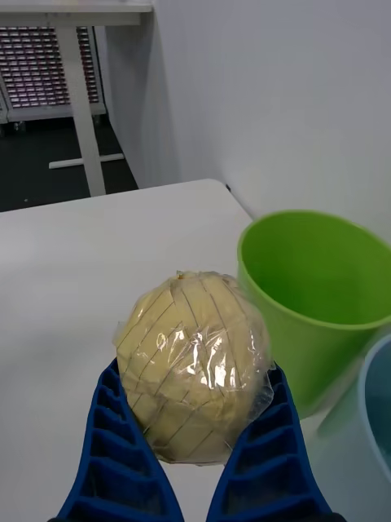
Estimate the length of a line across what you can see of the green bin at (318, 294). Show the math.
Physical span ≈ 16.8 cm
Opposite edges: (290, 210), (355, 355)
Apparent span = √((355 − 290)² + (355 − 210)²) = 159 px
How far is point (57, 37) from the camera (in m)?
1.13
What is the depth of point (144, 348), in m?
0.10
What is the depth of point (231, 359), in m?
0.10
